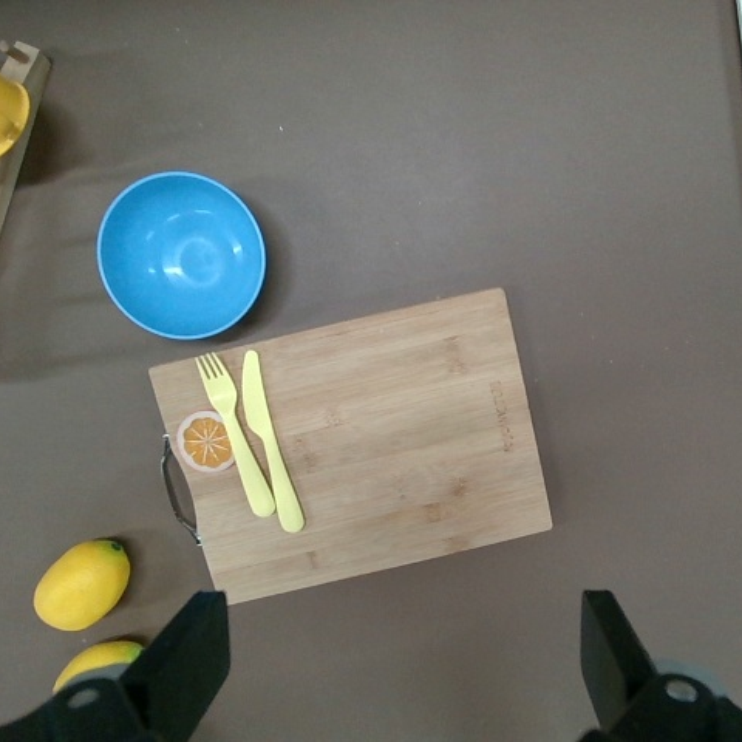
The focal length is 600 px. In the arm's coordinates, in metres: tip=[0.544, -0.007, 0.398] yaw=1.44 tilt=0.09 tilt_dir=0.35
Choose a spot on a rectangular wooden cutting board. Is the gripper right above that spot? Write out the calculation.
Rectangular wooden cutting board: at (399, 408)
Going straight down, the gripper lands at: (414, 373)
Gap right in the picture ≈ -0.015 m
Gap up in the picture ≈ -0.033 m
Picture right, in the arm's axes = (cos(yaw), sin(yaw)) = (cos(1.44), sin(1.44)) = (0.130, 0.991)
Picture up, in the arm's axes = (-sin(yaw), cos(yaw)) = (-0.991, 0.130)
Move = gap right * picture right + gap up * picture up = -0.015 * (0.130, 0.991) + (-0.033) * (-0.991, 0.130) = (0.031, -0.019) m
Target = tip + move = (0.544, -0.007) + (0.031, -0.019) = (0.575, -0.026) m
Distance to move = sqrt(0.031^2 + (-0.019)^2) = 0.036 m
Lined up (within 0.02 m)? 0.036 >= 0.02, so no
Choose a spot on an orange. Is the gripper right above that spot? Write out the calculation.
Orange: at (203, 447)
Going straight down, the gripper lands at: (414, 373)
Gap right in the picture ≈ -0.195 m
Gap up in the picture ≈ -0.063 m
Picture right, in the arm's axes = (cos(yaw), sin(yaw)) = (cos(1.44), sin(1.44)) = (0.130, 0.991)
Picture up, in the arm's axes = (-sin(yaw), cos(yaw)) = (-0.991, 0.130)
Move = gap right * picture right + gap up * picture up = -0.195 * (0.130, 0.991) + (-0.063) * (-0.991, 0.130) = (0.037, -0.201) m
Target = tip + move = (0.544, -0.007) + (0.037, -0.201) = (0.581, -0.208) m
Distance to move = sqrt(0.037^2 + (-0.201)^2) = 0.204 m
Lined up (within 0.02 m)? 0.204 >= 0.02, so no
